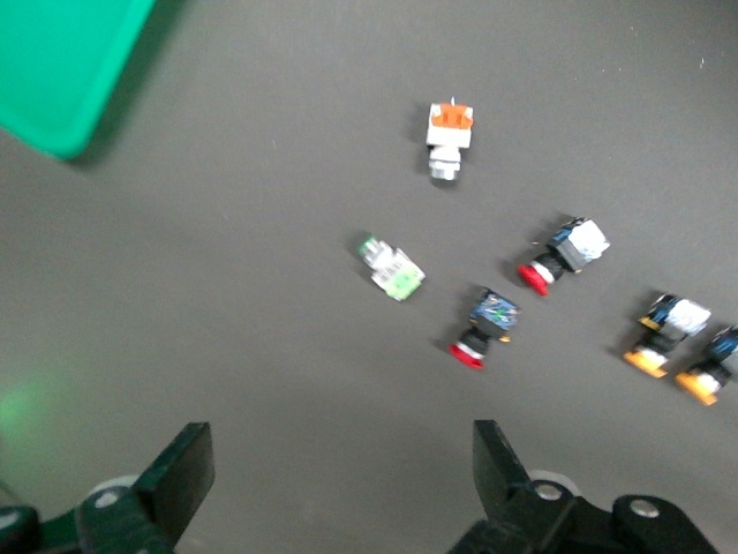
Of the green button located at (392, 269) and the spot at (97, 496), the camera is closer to the spot at (97, 496).
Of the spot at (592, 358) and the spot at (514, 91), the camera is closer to the spot at (514, 91).
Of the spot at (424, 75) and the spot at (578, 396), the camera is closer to the spot at (424, 75).
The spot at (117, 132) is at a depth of 42.7 centimeters.
